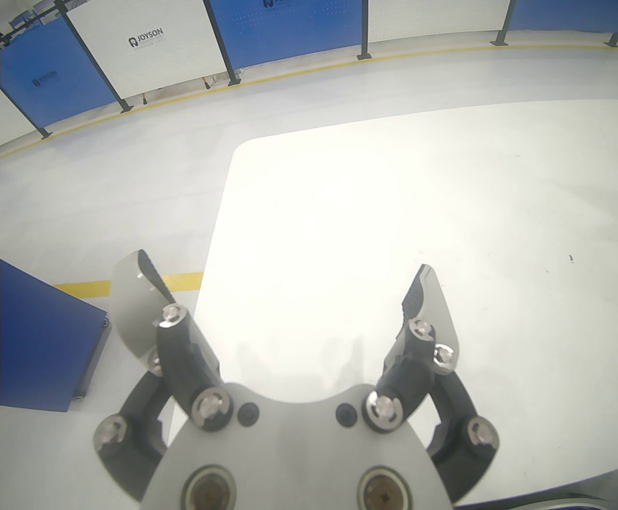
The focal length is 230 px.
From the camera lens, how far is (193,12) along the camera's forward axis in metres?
2.215

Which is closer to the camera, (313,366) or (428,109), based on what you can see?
(313,366)

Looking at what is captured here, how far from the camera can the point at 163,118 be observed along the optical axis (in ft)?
8.223

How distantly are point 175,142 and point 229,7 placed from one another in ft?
5.081

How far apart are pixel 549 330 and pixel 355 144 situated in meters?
0.412

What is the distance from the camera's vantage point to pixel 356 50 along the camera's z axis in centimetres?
257.9

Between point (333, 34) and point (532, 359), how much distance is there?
10.928 feet

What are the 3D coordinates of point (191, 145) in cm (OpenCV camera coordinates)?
(-97.6, -97.9, 203.6)

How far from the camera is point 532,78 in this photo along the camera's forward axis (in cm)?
176.3

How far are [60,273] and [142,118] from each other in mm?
2133

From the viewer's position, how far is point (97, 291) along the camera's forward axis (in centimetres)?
130.7

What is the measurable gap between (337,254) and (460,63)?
2.958 meters

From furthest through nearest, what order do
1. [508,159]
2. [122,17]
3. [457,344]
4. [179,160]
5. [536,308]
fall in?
[122,17]
[179,160]
[508,159]
[536,308]
[457,344]

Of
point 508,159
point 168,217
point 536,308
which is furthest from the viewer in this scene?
point 168,217

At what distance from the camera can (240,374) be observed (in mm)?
254

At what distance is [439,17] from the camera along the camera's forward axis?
214.5 centimetres

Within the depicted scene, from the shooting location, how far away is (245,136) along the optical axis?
1943 mm

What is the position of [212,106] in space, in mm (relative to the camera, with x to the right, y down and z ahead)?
(-952, -1603, 2438)

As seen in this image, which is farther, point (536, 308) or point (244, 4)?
point (244, 4)

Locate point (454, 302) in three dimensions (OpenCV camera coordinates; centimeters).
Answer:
(17.6, 5.5, 25.9)

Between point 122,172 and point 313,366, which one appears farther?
point 122,172

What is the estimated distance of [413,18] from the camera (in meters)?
2.192

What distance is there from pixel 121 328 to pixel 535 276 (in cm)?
38.7
